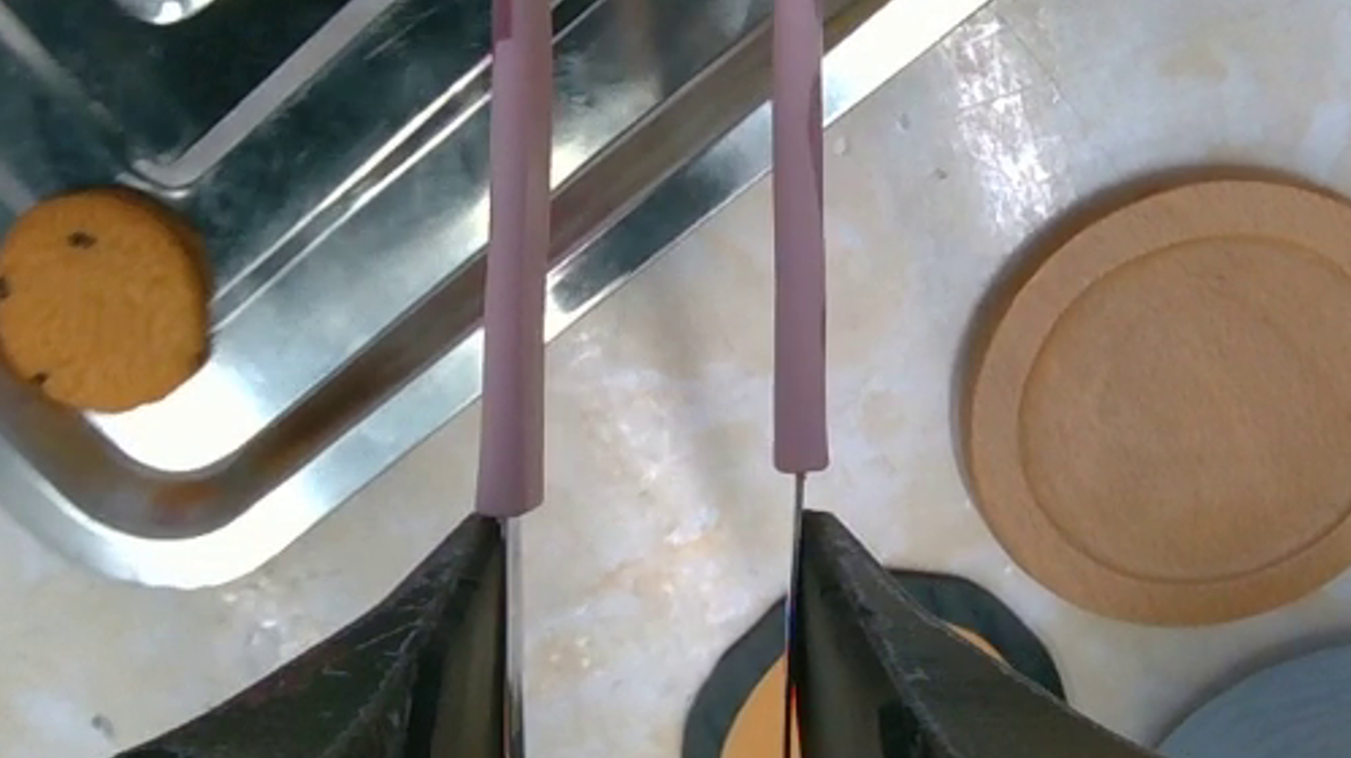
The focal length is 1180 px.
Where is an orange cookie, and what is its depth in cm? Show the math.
Location: (101, 282)
Edges: (98, 190), (98, 410)
Apparent span = 410 − 190 = 220 px
Physical span ≈ 4.3 cm
Depth = focal length × physical span / apparent span = 1180 × 4.3 / 220 = 23.1 cm
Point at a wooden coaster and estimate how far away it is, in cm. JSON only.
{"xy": [1208, 374], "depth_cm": 21.6}
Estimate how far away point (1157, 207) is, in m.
0.21
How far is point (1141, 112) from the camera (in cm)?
20.7
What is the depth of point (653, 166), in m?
0.21
